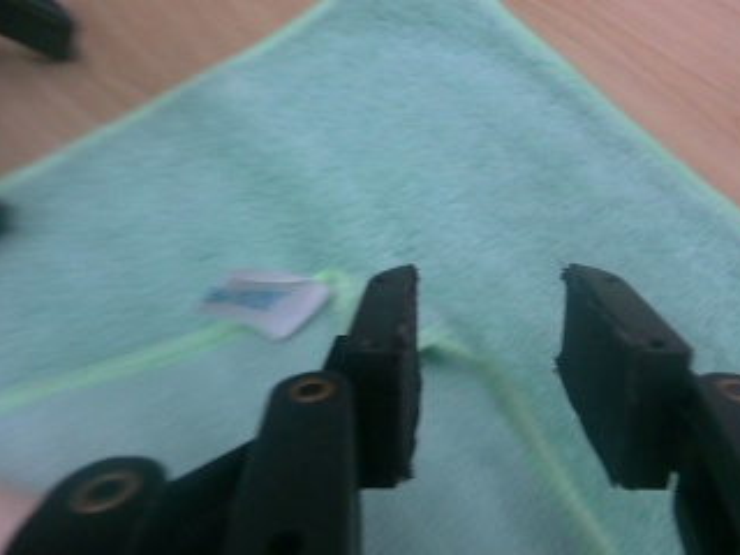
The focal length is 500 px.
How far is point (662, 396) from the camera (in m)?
0.072
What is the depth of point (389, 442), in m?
0.076
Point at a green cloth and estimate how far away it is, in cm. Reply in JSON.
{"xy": [398, 139], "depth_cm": 18.7}
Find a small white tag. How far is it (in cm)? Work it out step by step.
Location: (267, 299)
Edges: (254, 326), (275, 272)
Size in the image = √((275 − 254)² + (326 − 272)²) = 58 px
True size ≈ 1.9 cm
Distance = focal length × true size ÷ size in the image = 500 × 1.9 ÷ 58 = 16.4 cm
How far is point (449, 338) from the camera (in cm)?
15.4
